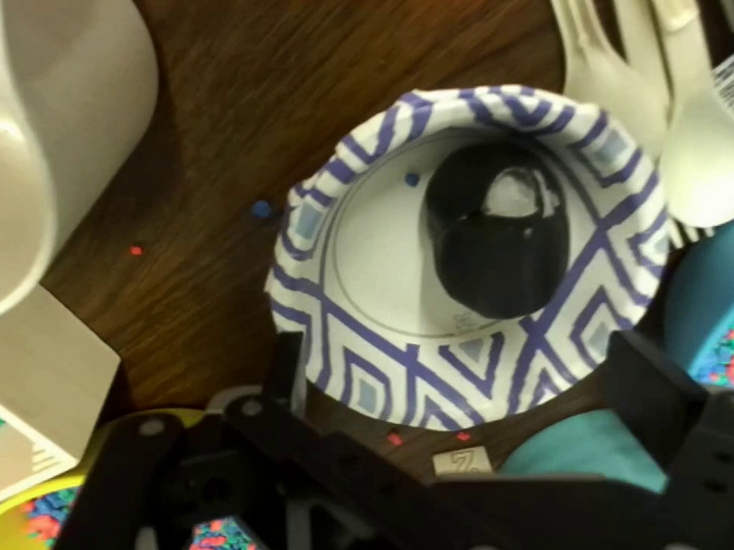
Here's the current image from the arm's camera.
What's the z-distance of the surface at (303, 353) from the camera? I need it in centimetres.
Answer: 14.4 cm
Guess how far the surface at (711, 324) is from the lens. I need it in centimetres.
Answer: 20.7 cm
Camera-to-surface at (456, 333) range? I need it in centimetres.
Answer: 26.7 cm
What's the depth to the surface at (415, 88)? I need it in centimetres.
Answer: 20.6 cm
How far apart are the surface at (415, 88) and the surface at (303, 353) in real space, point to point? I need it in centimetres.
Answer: 11.3 cm
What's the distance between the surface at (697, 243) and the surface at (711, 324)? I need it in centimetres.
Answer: 5.7 cm
